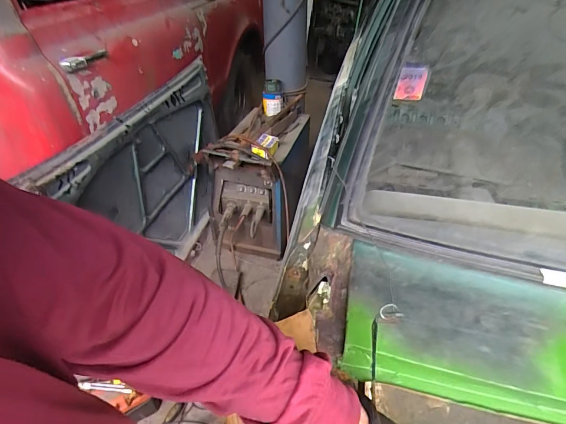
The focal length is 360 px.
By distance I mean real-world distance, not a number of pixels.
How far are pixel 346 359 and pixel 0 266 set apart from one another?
36.4 cm

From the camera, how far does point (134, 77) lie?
138.8cm

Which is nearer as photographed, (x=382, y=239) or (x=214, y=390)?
(x=214, y=390)

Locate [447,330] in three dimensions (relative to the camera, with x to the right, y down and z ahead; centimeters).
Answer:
(20.0, 14.4, 43.5)

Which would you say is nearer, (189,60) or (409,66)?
(409,66)

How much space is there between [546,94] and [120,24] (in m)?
1.342

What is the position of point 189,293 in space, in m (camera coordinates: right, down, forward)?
(-0.081, 0.071, 0.315)

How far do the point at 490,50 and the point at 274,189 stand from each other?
3.494 feet

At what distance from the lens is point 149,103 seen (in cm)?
148.9

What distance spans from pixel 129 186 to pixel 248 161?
51.6 centimetres

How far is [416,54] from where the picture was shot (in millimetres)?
632

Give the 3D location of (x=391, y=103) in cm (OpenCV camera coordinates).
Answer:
(18.9, -18.7, 61.6)

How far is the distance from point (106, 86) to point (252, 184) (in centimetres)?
66.5

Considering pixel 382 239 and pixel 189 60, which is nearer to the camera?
pixel 382 239

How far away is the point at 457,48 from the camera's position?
1.997ft

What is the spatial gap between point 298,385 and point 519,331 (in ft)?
0.963

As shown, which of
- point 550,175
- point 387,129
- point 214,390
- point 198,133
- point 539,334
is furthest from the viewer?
point 198,133

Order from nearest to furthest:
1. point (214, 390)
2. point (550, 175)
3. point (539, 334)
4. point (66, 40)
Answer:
point (214, 390) → point (539, 334) → point (550, 175) → point (66, 40)

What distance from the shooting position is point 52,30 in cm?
110.0

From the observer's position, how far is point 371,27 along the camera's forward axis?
50.36 inches

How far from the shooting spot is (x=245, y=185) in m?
1.647

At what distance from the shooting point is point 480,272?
478 millimetres

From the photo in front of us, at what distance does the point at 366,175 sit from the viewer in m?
0.580
